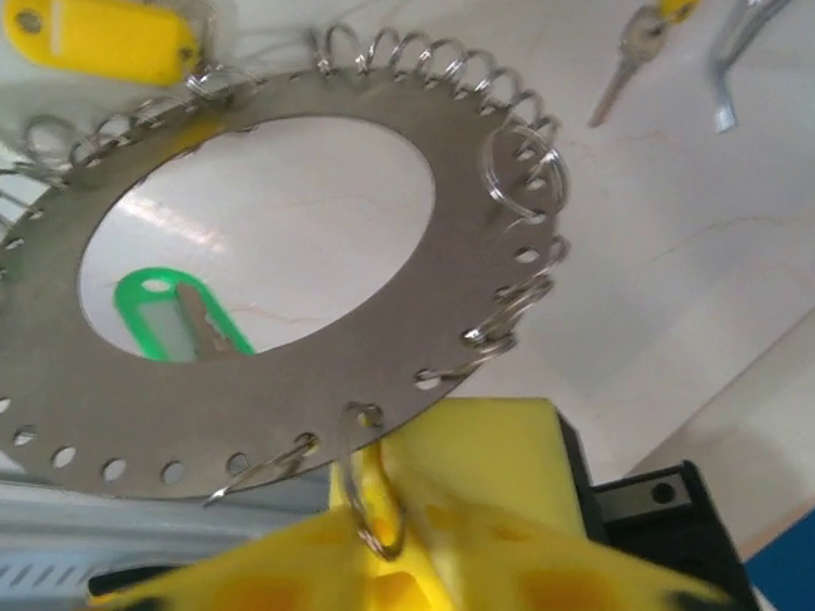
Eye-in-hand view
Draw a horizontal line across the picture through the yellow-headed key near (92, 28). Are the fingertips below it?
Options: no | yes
yes
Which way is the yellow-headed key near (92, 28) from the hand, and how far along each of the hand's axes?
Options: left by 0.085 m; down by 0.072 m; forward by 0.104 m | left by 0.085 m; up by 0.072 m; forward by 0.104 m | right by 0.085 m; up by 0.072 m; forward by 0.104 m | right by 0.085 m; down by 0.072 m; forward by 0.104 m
left by 0.085 m; up by 0.072 m; forward by 0.104 m
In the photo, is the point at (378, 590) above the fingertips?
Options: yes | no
no
